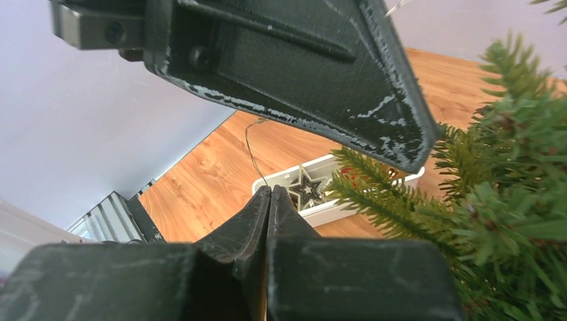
What depth would a depth sensor at the camera report for the point at [98, 114] (millimetres)? A rough figure will do. Spell it out.
six hundred nineteen millimetres
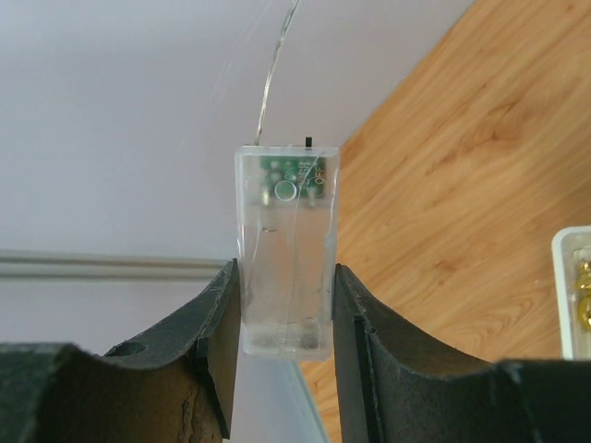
What depth would a depth sensor at the camera report for the point at [389, 252] (millimetres)? A rough figure will do. Spell it out.
five hundred thirty-five millimetres
